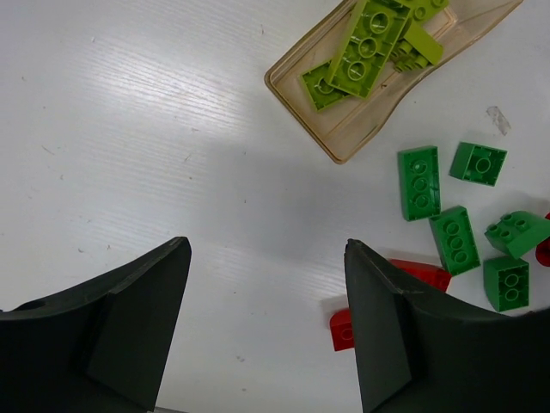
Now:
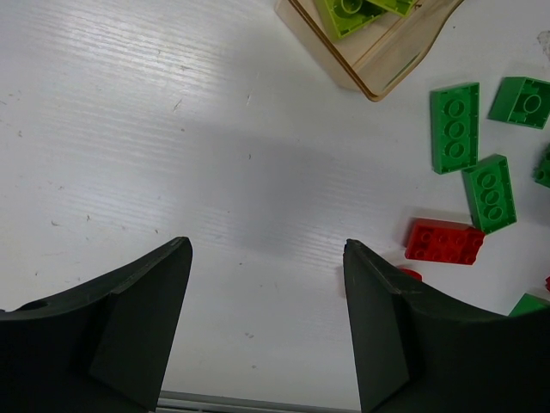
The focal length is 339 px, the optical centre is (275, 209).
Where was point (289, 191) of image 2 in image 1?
[277, 231]
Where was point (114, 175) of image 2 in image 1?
[133, 213]
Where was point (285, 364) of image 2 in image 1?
[273, 389]
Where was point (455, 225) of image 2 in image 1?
[425, 266]
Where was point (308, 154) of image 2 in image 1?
[294, 201]
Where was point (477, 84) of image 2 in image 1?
[435, 148]
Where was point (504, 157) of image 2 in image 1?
[465, 209]
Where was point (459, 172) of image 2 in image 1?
[426, 220]
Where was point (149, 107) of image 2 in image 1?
[164, 159]
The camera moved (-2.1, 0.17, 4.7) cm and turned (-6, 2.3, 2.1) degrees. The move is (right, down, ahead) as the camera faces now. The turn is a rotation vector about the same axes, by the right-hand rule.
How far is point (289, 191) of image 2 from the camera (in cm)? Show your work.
In image 1: (277, 231)
Lens distortion: small
Corrected for the turn = (277, 231) rotated by (6, -2.3, -2.1) degrees = (264, 196)
Disparity in x = 264 − 289 = -25 px
Pixels from centre = 264 − 275 = -11 px
Depth = (focal length × move right − pixels from centre × move ahead) ÷ disparity = (339 × (-2.1) − (-11) × 4.7) ÷ (-25) = (-711.9 − (-51.7)) ÷ (-25) = -660.2 ÷ (-25) = 26.4 cm
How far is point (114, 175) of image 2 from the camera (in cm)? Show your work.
In image 1: (133, 213)
Lens distortion: small
Corrected for the turn = (133, 213) rotated by (6, -2.3, -2.1) degrees = (116, 183)
Disparity in y = 183 − 175 = 8 px, too small to triangulate
Depth by eye ≈ 24.8 cm
